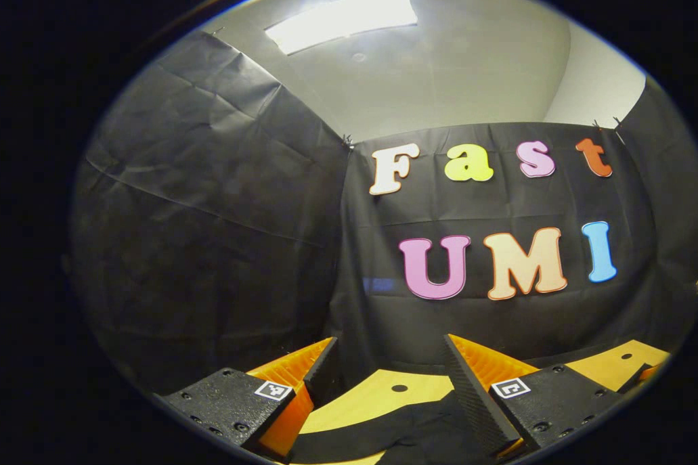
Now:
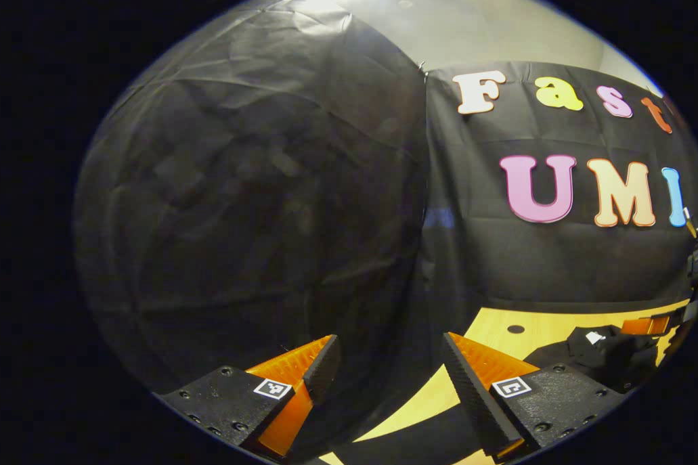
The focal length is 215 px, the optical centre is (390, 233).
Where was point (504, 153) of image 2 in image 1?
[403, 237]
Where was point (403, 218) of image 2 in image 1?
[299, 297]
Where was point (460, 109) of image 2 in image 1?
[371, 190]
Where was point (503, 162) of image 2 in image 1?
[402, 245]
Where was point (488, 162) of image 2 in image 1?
[390, 244]
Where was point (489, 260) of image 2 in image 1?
[390, 332]
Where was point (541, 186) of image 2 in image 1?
[436, 267]
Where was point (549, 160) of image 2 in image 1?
[443, 241]
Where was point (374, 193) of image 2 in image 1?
[265, 279]
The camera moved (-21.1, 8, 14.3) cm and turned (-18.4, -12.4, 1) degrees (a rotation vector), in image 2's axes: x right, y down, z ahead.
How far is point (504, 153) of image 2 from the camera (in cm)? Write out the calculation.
In image 1: (403, 237)
Lens distortion: too large to triangulate
Depth by eye: about 76.1 cm
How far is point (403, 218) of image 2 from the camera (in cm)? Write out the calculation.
In image 1: (299, 297)
Lens distortion: too large to triangulate
Depth by eye: about 68.9 cm
